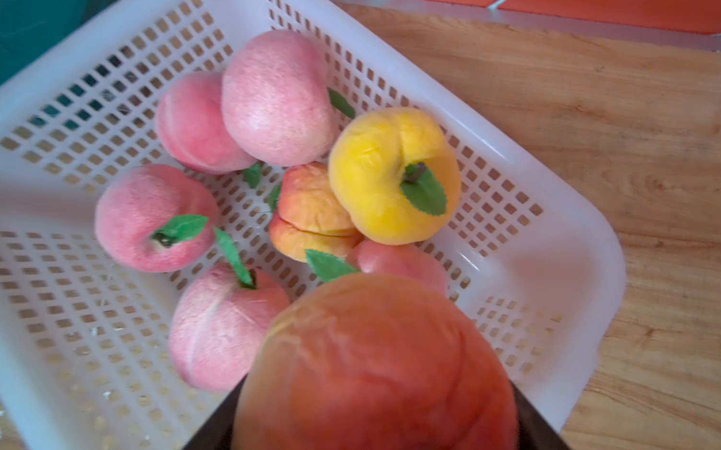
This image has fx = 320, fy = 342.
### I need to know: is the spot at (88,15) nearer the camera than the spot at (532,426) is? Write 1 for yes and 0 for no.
0

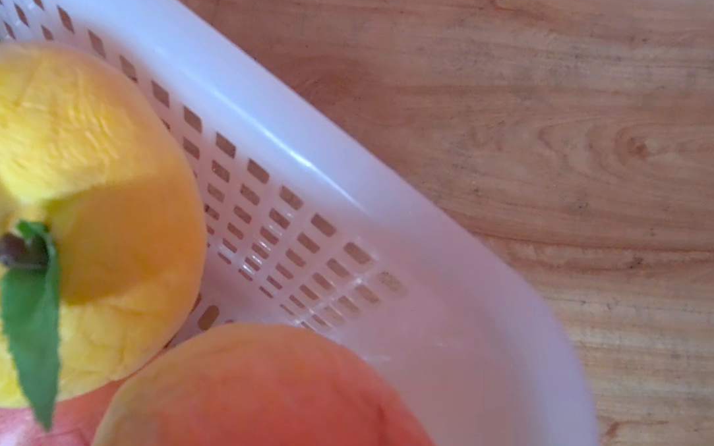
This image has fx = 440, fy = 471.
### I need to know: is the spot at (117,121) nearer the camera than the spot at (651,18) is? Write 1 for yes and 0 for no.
1

